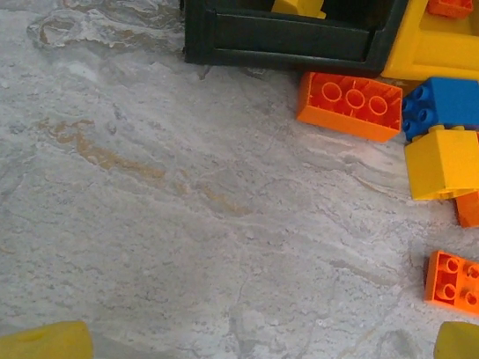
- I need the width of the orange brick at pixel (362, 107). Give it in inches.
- 1.4 inches.
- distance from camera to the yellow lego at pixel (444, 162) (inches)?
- 8.2 inches.
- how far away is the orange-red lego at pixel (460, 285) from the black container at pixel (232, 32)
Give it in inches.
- 7.8 inches.
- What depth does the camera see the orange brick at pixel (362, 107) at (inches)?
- 8.6 inches.
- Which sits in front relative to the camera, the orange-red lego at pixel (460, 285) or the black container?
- The black container.
